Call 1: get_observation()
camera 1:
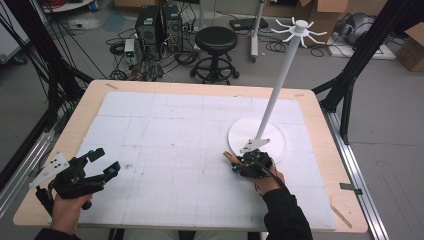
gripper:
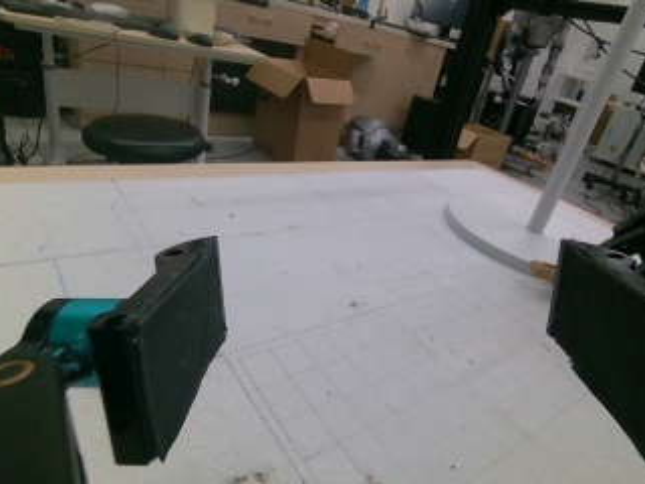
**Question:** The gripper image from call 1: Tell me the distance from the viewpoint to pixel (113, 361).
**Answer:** 6.4 cm

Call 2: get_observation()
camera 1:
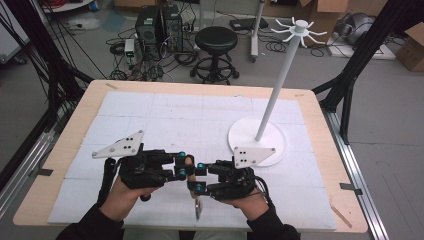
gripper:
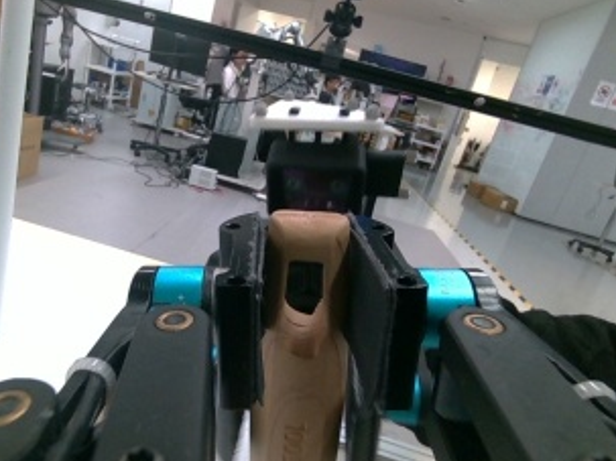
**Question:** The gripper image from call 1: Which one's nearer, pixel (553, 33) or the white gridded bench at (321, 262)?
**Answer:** The white gridded bench at (321, 262)

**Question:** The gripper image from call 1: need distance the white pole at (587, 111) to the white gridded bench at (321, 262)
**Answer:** 31.7 cm

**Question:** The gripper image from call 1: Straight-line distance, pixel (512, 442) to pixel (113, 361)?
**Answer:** 23.0 cm

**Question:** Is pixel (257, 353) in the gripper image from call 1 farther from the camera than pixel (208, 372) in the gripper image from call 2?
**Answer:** Yes

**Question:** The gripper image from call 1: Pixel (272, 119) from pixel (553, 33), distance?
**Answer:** 213.6 cm

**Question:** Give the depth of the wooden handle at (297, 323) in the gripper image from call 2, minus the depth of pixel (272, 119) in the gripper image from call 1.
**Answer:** -227.3 cm

